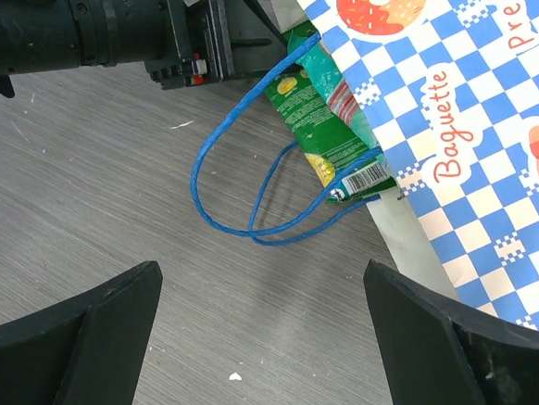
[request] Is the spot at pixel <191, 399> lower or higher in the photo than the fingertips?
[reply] Lower.
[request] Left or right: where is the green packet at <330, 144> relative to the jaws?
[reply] Right.
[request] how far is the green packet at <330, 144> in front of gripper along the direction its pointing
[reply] 0.156 m.
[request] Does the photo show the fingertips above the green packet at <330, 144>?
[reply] No.
